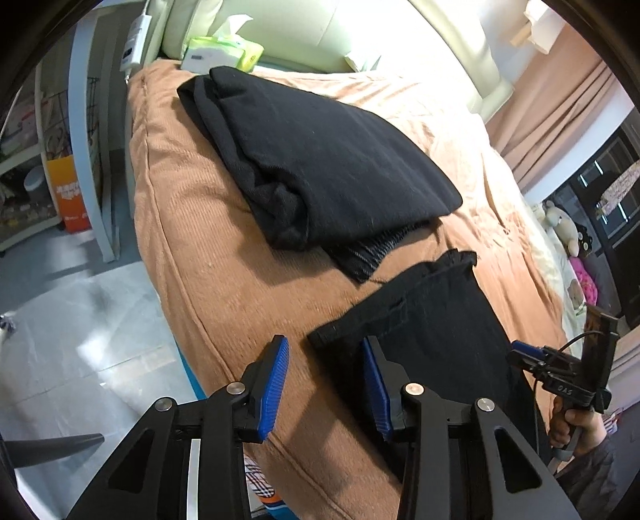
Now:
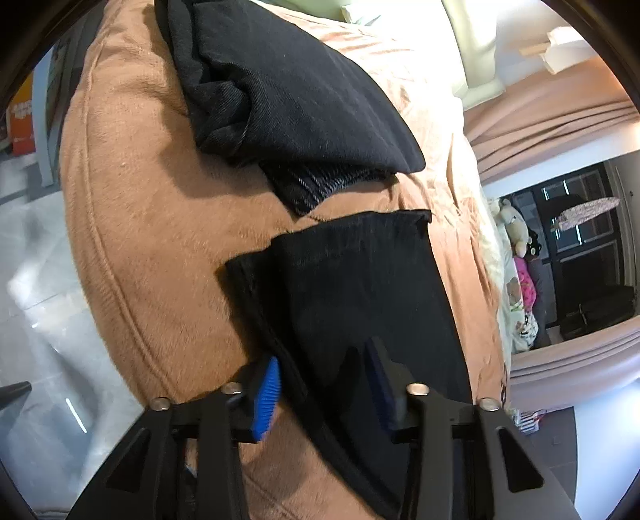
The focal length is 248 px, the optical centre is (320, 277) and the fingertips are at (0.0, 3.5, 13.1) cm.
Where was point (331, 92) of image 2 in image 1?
[363, 159]
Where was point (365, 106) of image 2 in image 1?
[395, 160]
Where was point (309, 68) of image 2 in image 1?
[338, 138]
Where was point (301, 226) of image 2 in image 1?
[364, 292]
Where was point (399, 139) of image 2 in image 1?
[433, 182]
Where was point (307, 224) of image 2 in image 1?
[369, 288]
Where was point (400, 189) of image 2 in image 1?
[445, 229]
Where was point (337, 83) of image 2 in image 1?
[365, 145]
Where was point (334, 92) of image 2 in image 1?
[366, 157]
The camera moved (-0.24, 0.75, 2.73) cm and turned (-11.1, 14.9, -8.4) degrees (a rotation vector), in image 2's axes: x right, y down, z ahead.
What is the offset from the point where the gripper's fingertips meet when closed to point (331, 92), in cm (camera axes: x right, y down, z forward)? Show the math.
Match in image 1: (363, 159)
Lens distortion: too large to triangulate
Depth by eye: about 15.7 cm
Right of the camera: about 0.8 cm
Down from the camera: about -14.7 cm
From the fingertips = (right, down, depth) - fingertips = (0.8, -14.7, 15.7) - (0.0, 3.5, 13.1) = (0.8, -18.2, 2.6) cm
Between the fingers? no
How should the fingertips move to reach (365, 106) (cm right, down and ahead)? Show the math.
Match in image 1: (395, 160)
Lens distortion: too large to triangulate
Depth by eye: about 21.0 cm
Right of the camera: about 4.7 cm
Down from the camera: about -17.9 cm
From the fingertips = (right, down, depth) - fingertips = (4.7, -17.9, 21.0) - (0.0, 3.5, 13.1) = (4.7, -21.4, 7.9) cm
Between the fingers? no
